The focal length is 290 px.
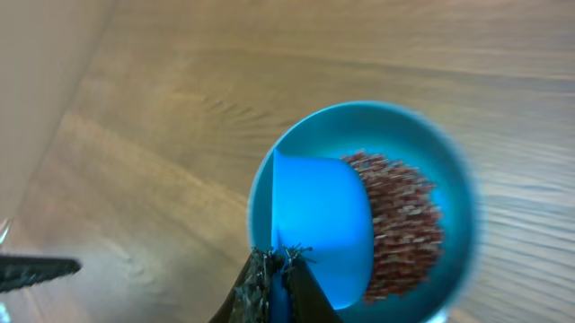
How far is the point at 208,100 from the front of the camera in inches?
18.41

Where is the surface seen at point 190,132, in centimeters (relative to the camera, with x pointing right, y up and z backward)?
(-15.1, 4.5, -46.8)

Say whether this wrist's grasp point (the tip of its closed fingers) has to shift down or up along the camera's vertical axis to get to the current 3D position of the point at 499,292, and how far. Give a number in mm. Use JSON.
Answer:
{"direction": "down", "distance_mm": 72}

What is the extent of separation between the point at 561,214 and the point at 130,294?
0.522 metres

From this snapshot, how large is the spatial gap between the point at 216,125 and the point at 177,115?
0.097m

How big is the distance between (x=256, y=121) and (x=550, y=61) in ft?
1.038

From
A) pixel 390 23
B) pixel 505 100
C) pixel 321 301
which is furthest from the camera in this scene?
pixel 390 23

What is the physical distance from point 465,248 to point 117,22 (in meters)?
0.846

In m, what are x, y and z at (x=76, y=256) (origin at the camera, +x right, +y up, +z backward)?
(-0.382, -0.177, -0.530)

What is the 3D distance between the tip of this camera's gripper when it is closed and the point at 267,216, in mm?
167

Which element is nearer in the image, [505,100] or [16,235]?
[505,100]

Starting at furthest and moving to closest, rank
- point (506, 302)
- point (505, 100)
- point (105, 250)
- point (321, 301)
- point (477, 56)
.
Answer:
point (105, 250)
point (477, 56)
point (505, 100)
point (506, 302)
point (321, 301)

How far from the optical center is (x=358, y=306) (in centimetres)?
22.9

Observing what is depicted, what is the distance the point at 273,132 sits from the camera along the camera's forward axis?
387mm

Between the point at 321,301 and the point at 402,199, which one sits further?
the point at 402,199

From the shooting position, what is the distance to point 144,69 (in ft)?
1.934

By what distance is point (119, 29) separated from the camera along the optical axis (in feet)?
2.280

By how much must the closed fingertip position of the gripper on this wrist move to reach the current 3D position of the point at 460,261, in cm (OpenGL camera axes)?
(11.5, -3.2, -9.4)

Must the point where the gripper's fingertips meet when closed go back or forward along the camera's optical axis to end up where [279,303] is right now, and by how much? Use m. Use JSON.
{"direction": "back", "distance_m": 0.022}

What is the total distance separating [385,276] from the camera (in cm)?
22.7

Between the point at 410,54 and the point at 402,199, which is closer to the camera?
the point at 402,199

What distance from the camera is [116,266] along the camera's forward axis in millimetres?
469

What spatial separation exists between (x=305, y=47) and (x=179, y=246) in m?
0.331

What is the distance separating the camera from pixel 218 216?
39.4 centimetres

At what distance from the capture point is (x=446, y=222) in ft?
0.728

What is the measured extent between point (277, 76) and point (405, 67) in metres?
0.171

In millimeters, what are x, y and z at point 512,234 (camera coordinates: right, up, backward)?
(188, -62, -239)
